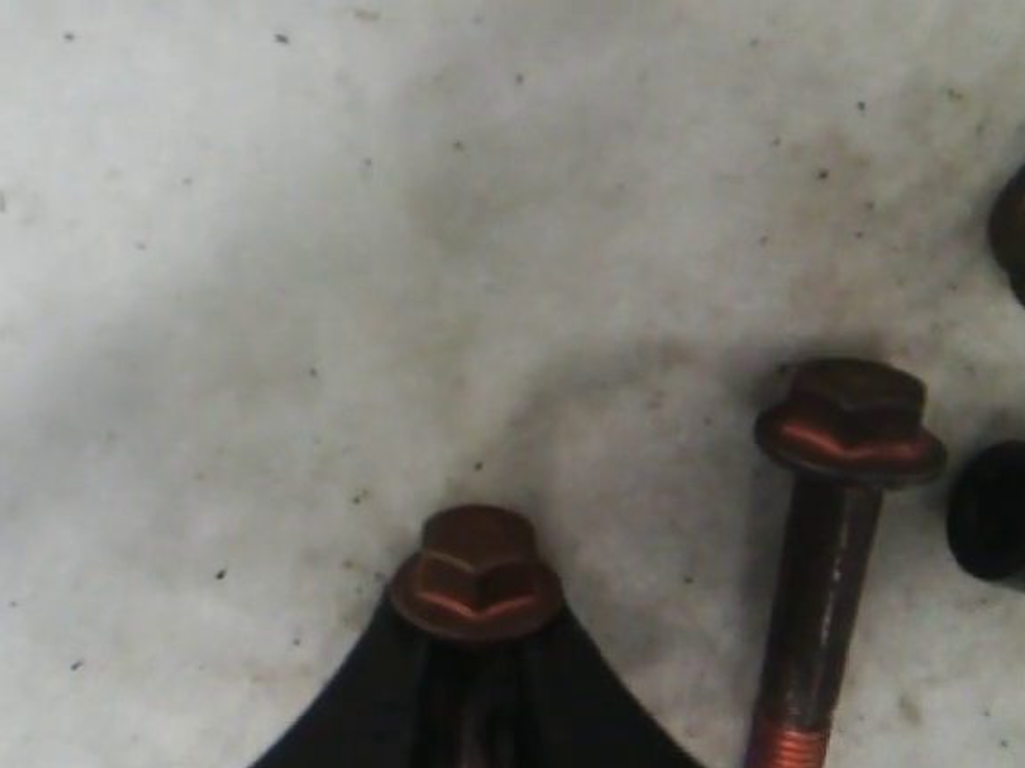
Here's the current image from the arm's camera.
Question: I'm curious how wide the bolt is. (Unit: inches) Leave out the unit.
Answer: 0.7

Question: Camera-to-bolt range (inches)? Leave out the unit.
Answer: 3.9

